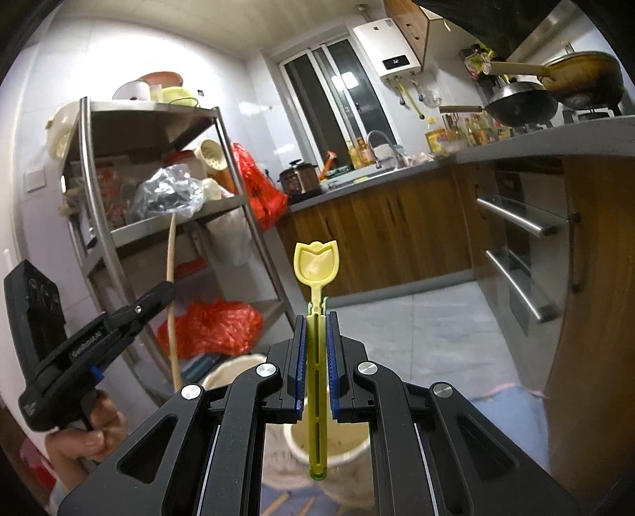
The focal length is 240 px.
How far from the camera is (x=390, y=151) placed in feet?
5.518

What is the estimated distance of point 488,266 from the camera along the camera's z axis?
94.2cm

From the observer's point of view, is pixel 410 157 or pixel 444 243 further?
pixel 410 157

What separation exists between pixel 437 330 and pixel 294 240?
107.0cm

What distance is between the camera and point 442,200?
4.086 feet

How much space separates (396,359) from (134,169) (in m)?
1.425

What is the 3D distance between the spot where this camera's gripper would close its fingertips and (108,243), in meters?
0.515

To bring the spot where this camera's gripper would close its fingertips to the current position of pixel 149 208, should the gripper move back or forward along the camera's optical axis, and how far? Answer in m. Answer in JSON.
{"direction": "forward", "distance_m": 0.377}

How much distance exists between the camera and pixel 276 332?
1.416 metres

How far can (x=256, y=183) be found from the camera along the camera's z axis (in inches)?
52.87

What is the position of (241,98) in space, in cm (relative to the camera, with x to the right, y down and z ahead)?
(-61.0, -130.9, 156.5)

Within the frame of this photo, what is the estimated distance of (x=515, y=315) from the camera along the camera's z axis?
2.078 feet

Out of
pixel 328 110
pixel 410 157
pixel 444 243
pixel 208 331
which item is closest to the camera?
pixel 208 331

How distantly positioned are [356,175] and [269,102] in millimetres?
1002

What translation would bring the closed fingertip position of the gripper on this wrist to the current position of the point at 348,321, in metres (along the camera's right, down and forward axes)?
(0.192, 0.341, 1.390)

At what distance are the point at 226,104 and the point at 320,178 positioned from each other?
1.018 m

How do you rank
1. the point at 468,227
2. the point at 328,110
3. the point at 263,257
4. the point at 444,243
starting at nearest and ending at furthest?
the point at 263,257, the point at 468,227, the point at 444,243, the point at 328,110

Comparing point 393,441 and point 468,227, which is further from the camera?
point 468,227

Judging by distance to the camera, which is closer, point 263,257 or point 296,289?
point 263,257

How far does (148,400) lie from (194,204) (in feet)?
2.367

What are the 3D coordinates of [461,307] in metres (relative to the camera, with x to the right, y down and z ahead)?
(0.796, 0.247, 1.171)

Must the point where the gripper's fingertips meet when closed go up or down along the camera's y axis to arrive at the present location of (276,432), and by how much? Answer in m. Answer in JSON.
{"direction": "down", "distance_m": 0.101}

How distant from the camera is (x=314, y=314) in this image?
119 mm

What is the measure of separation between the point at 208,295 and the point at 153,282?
0.233 m

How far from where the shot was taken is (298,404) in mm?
67

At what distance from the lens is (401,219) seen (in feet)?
4.505

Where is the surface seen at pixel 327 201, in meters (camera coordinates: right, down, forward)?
(0.058, -0.374, 1.486)
